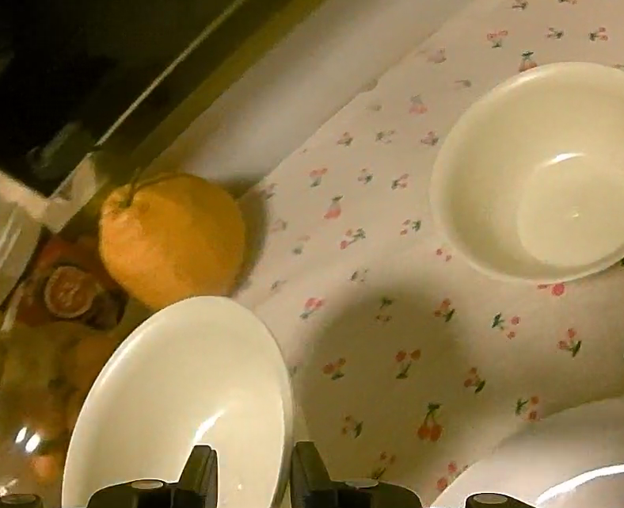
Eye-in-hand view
* **the tilted white bowl at <182, 406> z distance from camera:** 7.9 inches
* **the smaller white bowl at <559, 169> z distance from camera:** 10.9 inches
* **the point at <259, 171> z distance from camera:** 17.5 inches
